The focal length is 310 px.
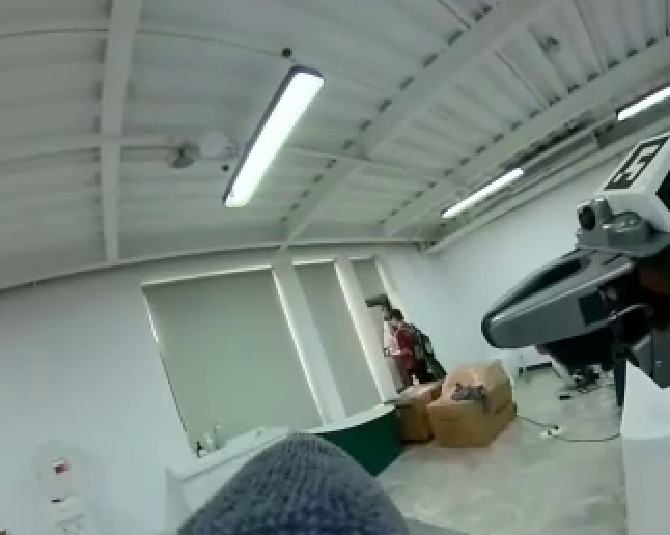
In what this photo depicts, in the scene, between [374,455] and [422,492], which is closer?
[422,492]

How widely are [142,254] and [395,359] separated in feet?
11.187

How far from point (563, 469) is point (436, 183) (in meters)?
3.473

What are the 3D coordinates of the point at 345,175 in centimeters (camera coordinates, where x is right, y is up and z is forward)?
(9.8, 84.4, 293.8)

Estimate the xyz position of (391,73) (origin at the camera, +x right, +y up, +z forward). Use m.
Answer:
(0.401, 1.387, 2.185)

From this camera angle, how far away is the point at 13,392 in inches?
64.51

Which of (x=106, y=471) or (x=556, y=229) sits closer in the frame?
(x=106, y=471)

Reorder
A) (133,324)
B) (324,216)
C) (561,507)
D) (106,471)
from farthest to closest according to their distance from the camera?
1. (324,216)
2. (133,324)
3. (106,471)
4. (561,507)

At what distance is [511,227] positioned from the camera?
15.871 ft

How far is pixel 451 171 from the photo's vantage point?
155.02 inches

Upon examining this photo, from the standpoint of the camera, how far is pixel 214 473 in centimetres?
188.6

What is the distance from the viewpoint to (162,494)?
1.927 meters

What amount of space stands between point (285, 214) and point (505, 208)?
10.566ft

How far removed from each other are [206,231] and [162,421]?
192.1 centimetres

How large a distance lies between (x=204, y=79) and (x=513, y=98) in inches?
105.04

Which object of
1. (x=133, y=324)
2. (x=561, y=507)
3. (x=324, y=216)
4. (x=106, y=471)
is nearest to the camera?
(x=561, y=507)

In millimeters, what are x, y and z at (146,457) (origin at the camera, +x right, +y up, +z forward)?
(-1615, -1532, 2023)

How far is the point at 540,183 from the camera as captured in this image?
4149 mm

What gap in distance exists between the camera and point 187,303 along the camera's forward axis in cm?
299.7

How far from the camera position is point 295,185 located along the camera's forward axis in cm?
312.8

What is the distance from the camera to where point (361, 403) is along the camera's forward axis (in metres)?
3.704

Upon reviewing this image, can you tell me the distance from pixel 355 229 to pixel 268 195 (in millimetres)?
1671

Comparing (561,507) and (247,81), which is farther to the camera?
(247,81)
